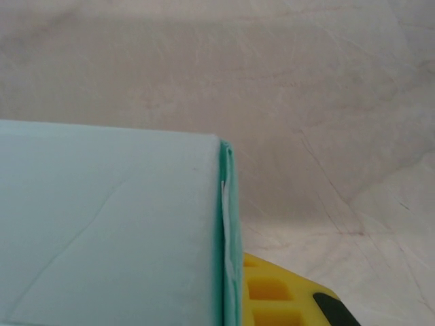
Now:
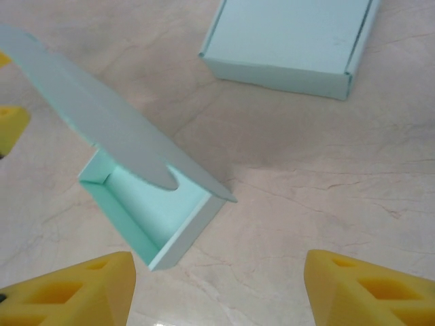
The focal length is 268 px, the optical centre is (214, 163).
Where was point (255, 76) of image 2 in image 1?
out of view
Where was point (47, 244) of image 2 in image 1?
out of view
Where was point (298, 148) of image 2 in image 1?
out of view
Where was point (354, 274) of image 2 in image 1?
on the gripper
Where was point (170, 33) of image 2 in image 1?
out of view
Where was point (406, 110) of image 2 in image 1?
out of view
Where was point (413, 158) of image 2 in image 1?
out of view
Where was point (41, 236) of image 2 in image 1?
out of view
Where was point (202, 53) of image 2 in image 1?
out of view
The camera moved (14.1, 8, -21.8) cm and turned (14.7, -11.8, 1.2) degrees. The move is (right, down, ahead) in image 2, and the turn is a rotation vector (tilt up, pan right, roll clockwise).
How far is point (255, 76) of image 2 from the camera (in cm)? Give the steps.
Match in image 1: out of view, so can't triangulate
Depth by eye ~ 27.8 cm
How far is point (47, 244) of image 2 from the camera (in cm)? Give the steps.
Match in image 1: out of view, so can't triangulate
Depth by eye ~ 36.3 cm
